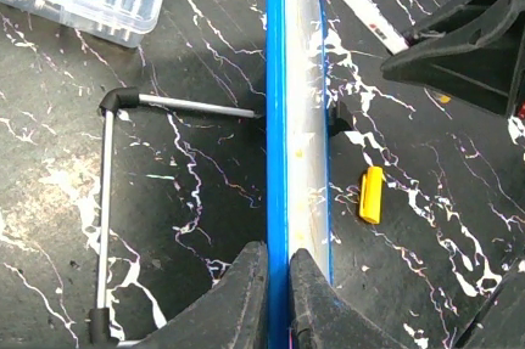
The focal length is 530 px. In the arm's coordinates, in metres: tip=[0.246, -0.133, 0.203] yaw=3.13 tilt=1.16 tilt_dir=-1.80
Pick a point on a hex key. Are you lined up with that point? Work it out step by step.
Hex key: pixel (106, 210)
Spot straight below the gripper: (140, 285)
Offset right in the picture ≈ -0.022 m
Offset up in the picture ≈ 0.043 m
Picture right, in the arm's axes = (cos(yaw), sin(yaw)) = (cos(3.13), sin(3.13)) = (-1.000, 0.012)
Picture up, in the arm's axes = (-sin(yaw), cos(yaw)) = (-0.012, -1.000)
Move = offset right × picture right + offset up × picture up = -0.022 × (-1.000, 0.012) + 0.043 × (-0.012, -1.000) = (0.021, -0.043) m
Target = tip + move = (0.246, -0.133) + (0.021, -0.043) = (0.267, -0.176) m
Distance to move = √(0.021² + (-0.043)²) = 0.048 m
Lined up (within 0.02 m)? 0.048 ≥ 0.02, so no
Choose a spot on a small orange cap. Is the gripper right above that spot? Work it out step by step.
Small orange cap: pixel (370, 195)
Spot straight below the gripper: (140, 285)
Offset right in the picture ≈ 0.161 m
Offset up in the picture ≈ 0.068 m
Picture right, in the arm's axes = (cos(yaw), sin(yaw)) = (cos(3.13), sin(3.13)) = (-1.000, 0.012)
Picture up, in the arm's axes = (-sin(yaw), cos(yaw)) = (-0.012, -1.000)
Move = offset right × picture right + offset up × picture up = 0.161 × (-1.000, 0.012) + 0.068 × (-0.012, -1.000) = (-0.162, -0.066) m
Target = tip + move = (0.246, -0.133) + (-0.162, -0.066) = (0.084, -0.199) m
Distance to move = √((-0.162)² + (-0.066)²) = 0.175 m
Lined up (within 0.02 m)? 0.175 ≥ 0.02, so no
